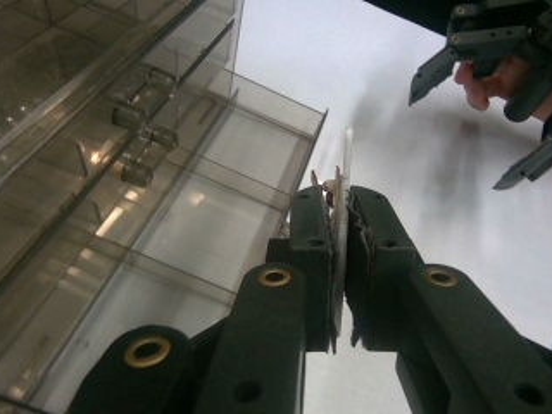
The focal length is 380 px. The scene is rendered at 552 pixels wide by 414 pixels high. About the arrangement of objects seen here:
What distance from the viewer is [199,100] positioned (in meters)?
0.232

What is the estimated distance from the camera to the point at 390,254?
0.248ft

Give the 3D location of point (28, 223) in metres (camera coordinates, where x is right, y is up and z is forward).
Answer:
(-0.079, -0.005, 0.124)

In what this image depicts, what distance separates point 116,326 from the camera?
0.609 feet

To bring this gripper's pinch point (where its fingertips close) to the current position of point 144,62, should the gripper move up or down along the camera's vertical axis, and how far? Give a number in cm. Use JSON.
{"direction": "up", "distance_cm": 6.4}

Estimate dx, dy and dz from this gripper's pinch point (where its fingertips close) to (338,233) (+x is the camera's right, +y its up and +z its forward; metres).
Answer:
(-0.002, 0.001, -0.022)

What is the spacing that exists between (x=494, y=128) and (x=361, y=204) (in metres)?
0.337

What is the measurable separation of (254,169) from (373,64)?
19.6cm

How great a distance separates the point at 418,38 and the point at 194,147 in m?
0.317

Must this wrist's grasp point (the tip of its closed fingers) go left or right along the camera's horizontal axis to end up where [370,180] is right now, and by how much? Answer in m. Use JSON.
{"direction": "right", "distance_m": 0.054}

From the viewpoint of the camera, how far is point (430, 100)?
357 millimetres

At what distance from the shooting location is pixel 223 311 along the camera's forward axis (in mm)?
201

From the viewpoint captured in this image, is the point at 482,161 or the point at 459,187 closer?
the point at 459,187

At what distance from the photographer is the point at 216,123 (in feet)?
0.903

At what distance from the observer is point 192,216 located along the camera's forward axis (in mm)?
229

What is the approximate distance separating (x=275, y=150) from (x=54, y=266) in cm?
16.3

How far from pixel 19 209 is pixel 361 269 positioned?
4.05 inches

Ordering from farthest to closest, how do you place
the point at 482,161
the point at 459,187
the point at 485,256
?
the point at 482,161
the point at 459,187
the point at 485,256

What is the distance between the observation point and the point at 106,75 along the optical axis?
13.4cm

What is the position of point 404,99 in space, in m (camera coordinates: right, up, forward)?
(0.122, 0.103, 0.348)

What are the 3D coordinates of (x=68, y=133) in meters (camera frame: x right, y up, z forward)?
(-0.066, 0.024, 0.124)

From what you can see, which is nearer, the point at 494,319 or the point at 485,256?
the point at 494,319

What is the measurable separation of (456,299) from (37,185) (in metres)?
0.122

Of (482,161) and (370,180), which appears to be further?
(482,161)

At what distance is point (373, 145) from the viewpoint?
0.301m

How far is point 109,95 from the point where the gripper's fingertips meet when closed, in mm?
94

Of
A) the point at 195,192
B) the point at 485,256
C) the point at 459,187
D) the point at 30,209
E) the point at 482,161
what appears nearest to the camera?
the point at 30,209
